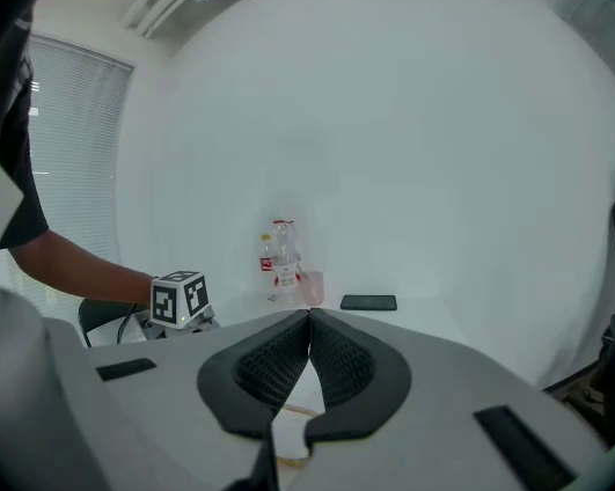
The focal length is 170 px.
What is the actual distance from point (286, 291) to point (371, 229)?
32.8 centimetres

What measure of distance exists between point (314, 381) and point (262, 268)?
408 millimetres

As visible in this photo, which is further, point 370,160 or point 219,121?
point 219,121

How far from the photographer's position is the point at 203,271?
2.664ft

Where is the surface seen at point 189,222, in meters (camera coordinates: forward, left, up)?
(0.803, 0.609, 0.103)

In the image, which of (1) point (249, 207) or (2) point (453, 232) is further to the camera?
(1) point (249, 207)

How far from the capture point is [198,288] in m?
0.262

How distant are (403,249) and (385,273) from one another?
0.093 m

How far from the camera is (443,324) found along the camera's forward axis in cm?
34.4

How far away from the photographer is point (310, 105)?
1.592 ft

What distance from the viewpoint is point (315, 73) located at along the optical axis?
45.2 cm

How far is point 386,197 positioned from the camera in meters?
0.466

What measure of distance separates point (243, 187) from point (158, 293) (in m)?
0.520

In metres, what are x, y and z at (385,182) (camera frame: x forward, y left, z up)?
(0.458, -0.226, 0.180)

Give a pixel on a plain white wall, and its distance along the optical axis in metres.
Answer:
(430, 103), 0.352 metres

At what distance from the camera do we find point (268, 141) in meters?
0.568

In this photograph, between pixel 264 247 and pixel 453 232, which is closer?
pixel 453 232

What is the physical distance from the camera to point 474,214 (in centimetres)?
37.9
